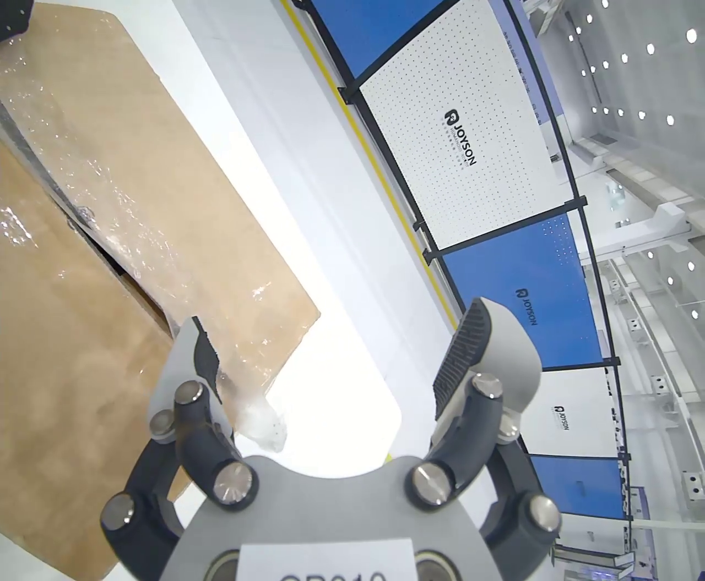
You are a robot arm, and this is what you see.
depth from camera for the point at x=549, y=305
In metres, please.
Depth: 2.1 m.

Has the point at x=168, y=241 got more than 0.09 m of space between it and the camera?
yep

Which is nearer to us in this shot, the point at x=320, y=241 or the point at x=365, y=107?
The point at x=320, y=241 is nearer.

